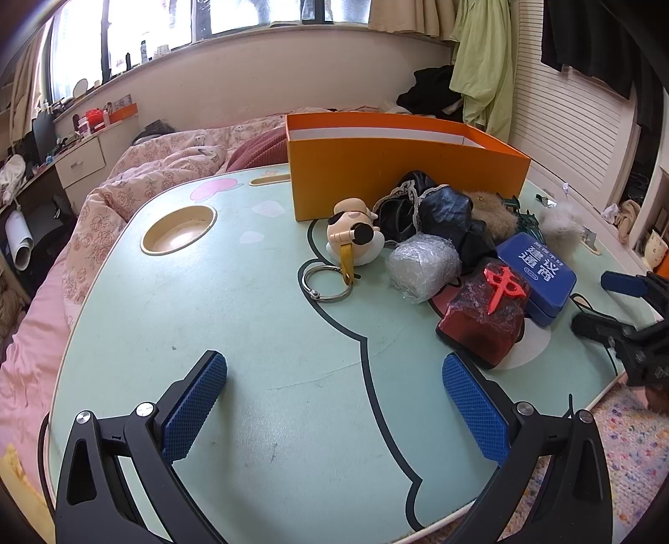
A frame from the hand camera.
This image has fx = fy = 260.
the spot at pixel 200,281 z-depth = 5.9 in
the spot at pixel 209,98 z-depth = 36.9 in
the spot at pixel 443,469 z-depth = 3.0 in
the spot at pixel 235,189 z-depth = 9.7 in
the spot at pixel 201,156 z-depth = 20.3 in
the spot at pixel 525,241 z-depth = 5.7 in
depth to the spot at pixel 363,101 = 43.2 in
